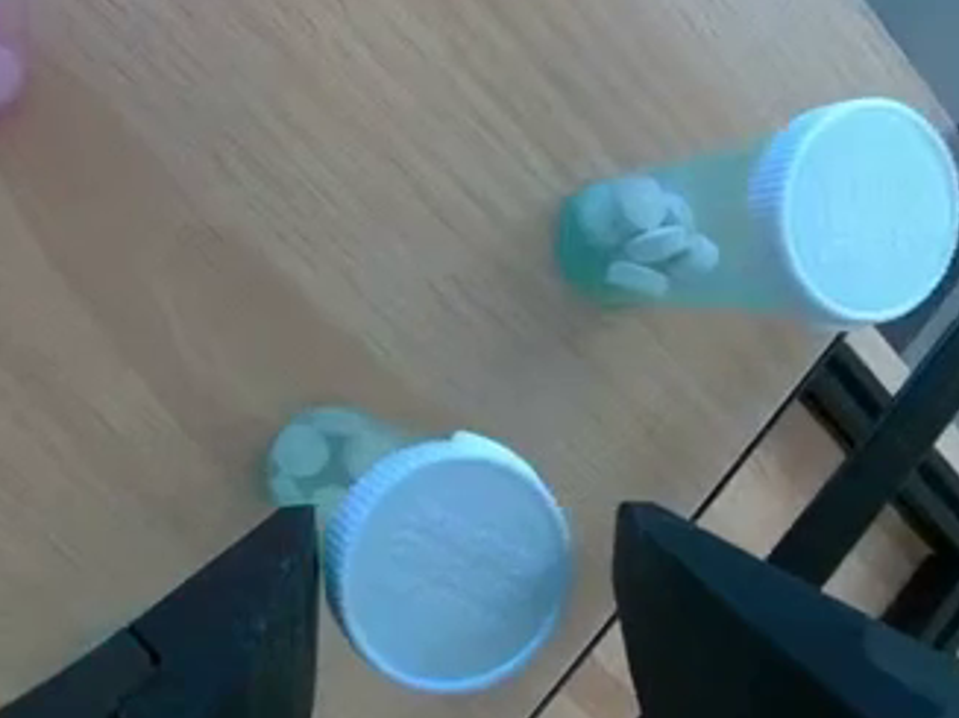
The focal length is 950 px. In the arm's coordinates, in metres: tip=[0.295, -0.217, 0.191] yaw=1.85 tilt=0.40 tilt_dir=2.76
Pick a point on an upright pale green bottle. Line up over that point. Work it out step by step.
Upright pale green bottle: pixel (444, 564)
Going straight down, the gripper lands at: (484, 540)
Gap right in the picture ≈ -0.007 m
Gap up in the picture ≈ 0.000 m
Picture right, in the arm's axes = (cos(yaw), sin(yaw)) = (cos(1.85), sin(1.85)) = (-0.276, 0.961)
Picture up, in the arm's axes = (-sin(yaw), cos(yaw)) = (-0.961, -0.276)
Move = gap right · picture right + gap up · picture up = -0.007 · (-0.276, 0.961) + 0.000 · (-0.961, -0.276) = (0.002, -0.007) m
New position = tip + move = (0.295, -0.217) + (0.002, -0.007) = (0.297, -0.224) m
Distance to move = √(0.002² + (-0.007)²) = 0.007 m
Lined up before moving (within 0.02 m)? 0.007 < 0.02, so yes
